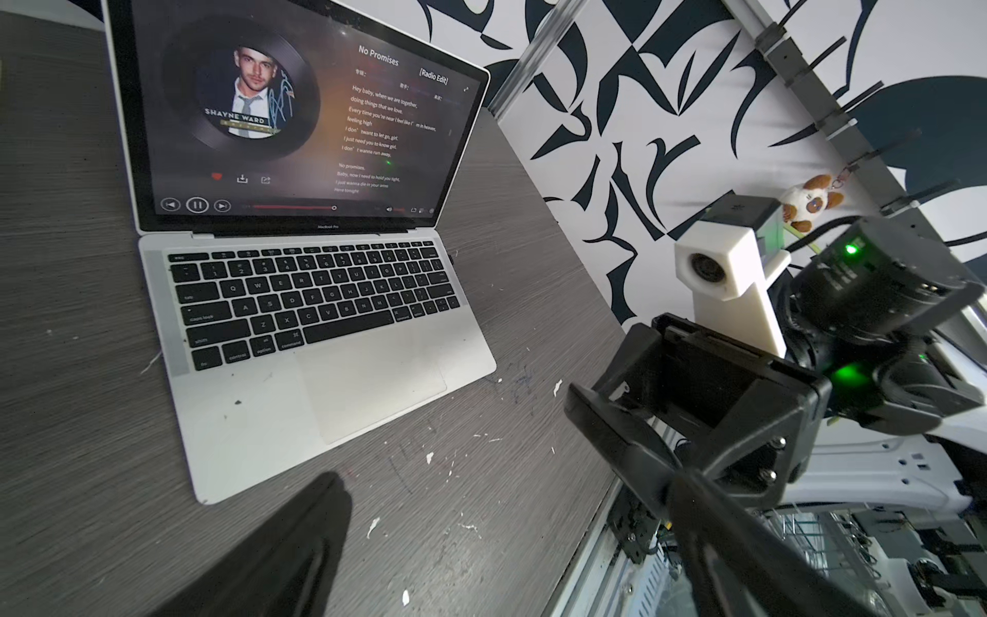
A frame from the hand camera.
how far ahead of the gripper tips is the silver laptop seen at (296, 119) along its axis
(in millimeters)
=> 268mm
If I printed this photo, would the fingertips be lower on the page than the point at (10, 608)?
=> no
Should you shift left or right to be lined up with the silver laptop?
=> left
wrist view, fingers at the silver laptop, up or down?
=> up
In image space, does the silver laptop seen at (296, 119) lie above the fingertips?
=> yes
